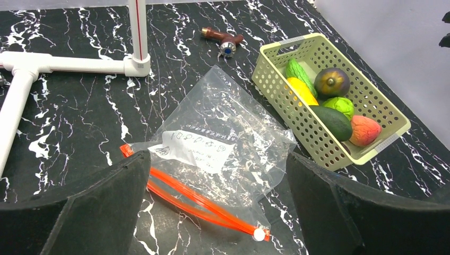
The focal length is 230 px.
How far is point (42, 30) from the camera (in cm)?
47.3
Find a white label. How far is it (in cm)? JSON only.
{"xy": [186, 147], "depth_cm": 32.2}
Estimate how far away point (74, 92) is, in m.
0.416
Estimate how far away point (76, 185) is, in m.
0.089
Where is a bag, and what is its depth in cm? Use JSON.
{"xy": [221, 145], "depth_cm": 32.2}
